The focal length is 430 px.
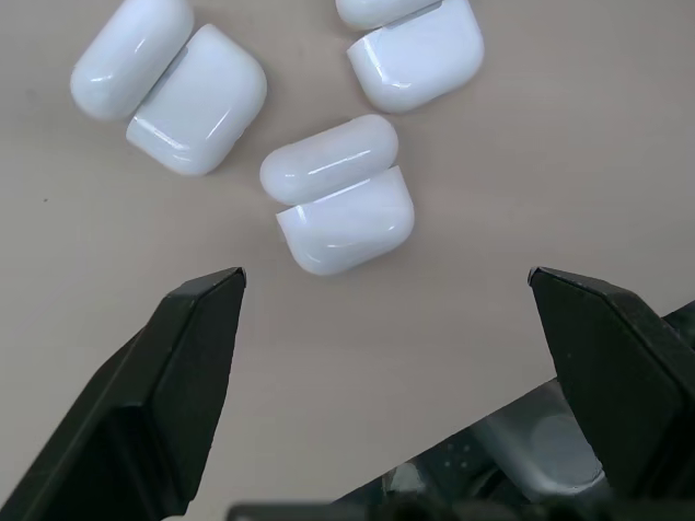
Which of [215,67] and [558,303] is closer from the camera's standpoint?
[558,303]

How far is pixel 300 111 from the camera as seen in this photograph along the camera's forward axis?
146 millimetres

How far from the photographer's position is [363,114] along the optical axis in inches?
5.89

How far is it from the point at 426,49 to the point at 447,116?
25 mm

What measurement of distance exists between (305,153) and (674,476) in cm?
11.9

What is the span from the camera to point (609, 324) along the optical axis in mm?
73

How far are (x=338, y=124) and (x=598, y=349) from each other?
4.22 inches

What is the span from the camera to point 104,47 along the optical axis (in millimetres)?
115

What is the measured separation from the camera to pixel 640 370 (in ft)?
0.214

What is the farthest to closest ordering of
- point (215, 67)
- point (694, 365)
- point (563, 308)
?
point (215, 67), point (563, 308), point (694, 365)

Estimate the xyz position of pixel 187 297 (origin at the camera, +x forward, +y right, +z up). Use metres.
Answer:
(0.076, -0.028, -0.006)

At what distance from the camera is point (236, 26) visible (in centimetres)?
14.0

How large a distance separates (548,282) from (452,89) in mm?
86

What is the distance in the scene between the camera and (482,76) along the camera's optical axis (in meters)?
0.154

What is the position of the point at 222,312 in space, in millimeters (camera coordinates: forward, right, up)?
(85, -25, -10)

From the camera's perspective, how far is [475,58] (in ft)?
0.475

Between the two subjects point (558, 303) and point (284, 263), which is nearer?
point (558, 303)

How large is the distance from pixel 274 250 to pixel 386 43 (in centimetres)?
7.7

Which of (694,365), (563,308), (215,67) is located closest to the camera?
(694,365)

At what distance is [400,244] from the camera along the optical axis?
15.3 centimetres

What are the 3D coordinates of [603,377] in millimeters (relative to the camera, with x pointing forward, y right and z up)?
(74, 44, -20)
